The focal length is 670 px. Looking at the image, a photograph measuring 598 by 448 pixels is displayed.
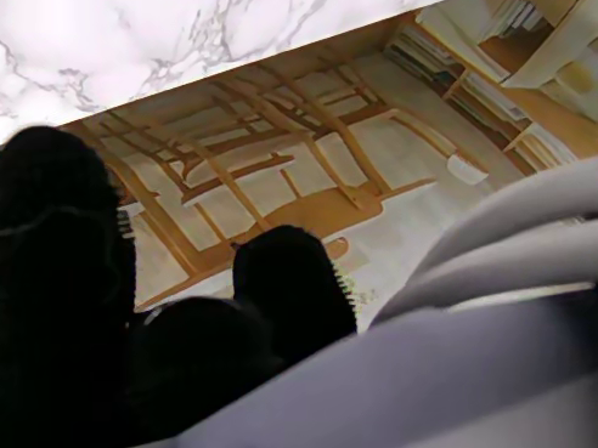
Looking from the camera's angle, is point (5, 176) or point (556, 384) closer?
point (556, 384)

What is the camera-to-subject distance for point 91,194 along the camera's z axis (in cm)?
9.9

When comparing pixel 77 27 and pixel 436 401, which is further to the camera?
pixel 77 27

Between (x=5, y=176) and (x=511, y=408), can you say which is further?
(x=5, y=176)

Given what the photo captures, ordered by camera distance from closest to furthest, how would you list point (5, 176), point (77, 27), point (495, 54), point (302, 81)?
point (5, 176)
point (77, 27)
point (302, 81)
point (495, 54)

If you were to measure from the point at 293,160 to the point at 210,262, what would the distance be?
7.32 inches

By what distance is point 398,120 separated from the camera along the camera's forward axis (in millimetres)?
908

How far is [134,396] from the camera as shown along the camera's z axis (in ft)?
0.311

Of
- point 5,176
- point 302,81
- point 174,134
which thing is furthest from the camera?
point 302,81

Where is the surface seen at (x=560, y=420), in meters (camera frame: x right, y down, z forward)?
(0.025, 0.019, 0.066)

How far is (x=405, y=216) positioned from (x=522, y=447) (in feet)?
2.421

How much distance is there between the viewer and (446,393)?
0.070 meters

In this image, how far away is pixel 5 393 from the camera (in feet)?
0.297

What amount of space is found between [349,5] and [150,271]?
0.317 metres

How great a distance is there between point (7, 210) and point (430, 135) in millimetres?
847

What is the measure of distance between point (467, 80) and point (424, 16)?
0.166 meters

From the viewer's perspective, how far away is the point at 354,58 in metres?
0.997

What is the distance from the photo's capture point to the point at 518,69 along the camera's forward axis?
44.97 inches

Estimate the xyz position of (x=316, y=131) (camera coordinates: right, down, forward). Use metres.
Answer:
(0.018, -0.113, 0.850)

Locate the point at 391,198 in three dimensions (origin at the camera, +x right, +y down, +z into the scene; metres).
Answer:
(0.107, -0.028, 0.809)

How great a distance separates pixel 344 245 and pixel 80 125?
33.6 cm

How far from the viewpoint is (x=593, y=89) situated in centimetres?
116.0

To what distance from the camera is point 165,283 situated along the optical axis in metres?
0.658
